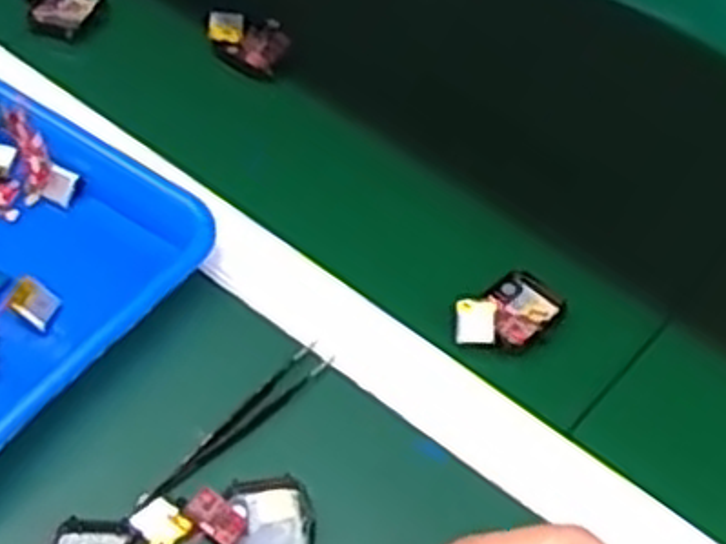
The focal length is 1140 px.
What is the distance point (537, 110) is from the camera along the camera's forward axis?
4.207 feet

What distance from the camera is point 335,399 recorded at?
539 mm

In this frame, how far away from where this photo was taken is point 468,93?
1.338 meters

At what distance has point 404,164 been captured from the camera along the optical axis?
76.6 cm

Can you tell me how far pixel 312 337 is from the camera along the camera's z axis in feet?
1.825

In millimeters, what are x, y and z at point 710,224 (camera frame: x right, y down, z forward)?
(382, -51, 1235)

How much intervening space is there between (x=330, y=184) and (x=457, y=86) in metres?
0.633

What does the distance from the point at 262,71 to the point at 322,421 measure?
0.237m

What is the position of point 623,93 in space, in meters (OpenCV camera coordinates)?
(0.281, -0.190, 1.225)

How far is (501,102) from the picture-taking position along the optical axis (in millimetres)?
1321

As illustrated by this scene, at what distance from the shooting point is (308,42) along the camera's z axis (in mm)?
1394

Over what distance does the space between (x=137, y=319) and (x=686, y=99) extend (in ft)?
2.721

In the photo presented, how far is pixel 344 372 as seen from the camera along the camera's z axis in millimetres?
546

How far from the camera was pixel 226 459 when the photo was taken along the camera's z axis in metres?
0.521

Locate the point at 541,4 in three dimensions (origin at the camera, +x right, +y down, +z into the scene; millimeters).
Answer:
(193, -285, 1235)
